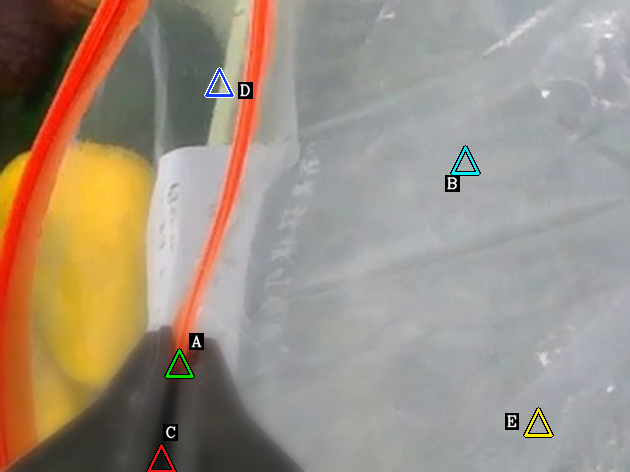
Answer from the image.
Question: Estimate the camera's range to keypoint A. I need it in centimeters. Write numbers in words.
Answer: Thirteen centimetres

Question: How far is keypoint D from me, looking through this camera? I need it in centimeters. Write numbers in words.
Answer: Thirty-six centimetres

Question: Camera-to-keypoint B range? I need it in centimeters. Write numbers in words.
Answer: Thirty-six centimetres

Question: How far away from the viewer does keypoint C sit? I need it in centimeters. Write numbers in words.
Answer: Ten centimetres

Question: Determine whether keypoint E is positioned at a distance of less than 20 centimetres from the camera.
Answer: No

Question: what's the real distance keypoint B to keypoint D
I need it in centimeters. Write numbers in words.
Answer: Ten centimetres

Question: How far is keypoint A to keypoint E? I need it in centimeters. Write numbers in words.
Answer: Twenty-four centimetres

